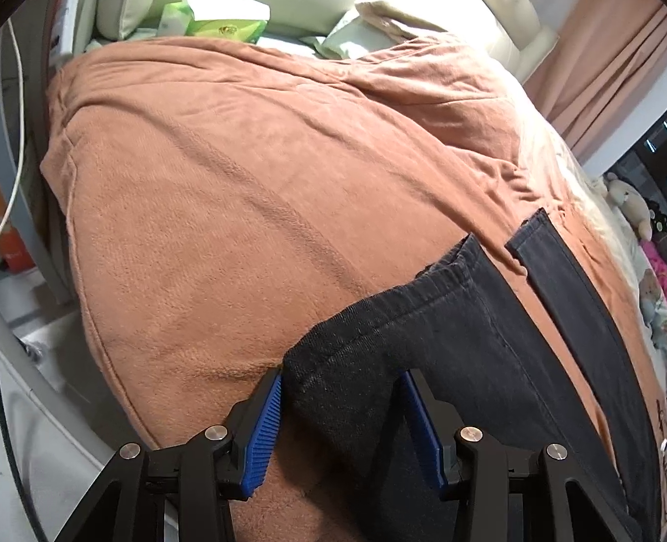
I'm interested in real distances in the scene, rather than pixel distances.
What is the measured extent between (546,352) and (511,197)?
288 millimetres

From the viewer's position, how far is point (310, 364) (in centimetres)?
10.8

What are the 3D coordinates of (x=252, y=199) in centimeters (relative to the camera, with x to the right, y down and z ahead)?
(-4.5, -4.0, 16.4)

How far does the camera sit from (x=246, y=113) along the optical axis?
0.226m

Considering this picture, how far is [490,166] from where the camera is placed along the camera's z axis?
0.389 m

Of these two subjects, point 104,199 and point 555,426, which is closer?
point 104,199

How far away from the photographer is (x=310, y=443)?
0.331 feet

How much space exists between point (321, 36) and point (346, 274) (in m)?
0.578

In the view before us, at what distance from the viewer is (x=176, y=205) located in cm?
13.7

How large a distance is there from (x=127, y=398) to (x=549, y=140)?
960mm

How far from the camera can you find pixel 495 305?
211mm

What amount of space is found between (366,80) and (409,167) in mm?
172

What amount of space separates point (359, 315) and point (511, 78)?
2.841 ft

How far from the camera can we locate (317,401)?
101mm

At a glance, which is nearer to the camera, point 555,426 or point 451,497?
point 451,497

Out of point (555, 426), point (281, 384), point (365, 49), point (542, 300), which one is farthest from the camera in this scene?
point (365, 49)

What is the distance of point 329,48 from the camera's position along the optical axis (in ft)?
1.500

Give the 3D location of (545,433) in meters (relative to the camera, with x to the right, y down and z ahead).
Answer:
(0.158, 0.117, 0.160)

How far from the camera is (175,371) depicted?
9.7cm

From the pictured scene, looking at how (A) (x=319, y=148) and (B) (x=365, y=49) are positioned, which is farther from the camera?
(B) (x=365, y=49)

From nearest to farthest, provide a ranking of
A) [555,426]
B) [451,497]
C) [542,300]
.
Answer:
[451,497] < [555,426] < [542,300]

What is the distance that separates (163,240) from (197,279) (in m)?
0.027

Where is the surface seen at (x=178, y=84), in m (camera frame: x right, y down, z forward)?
(-0.138, -0.170, 0.210)
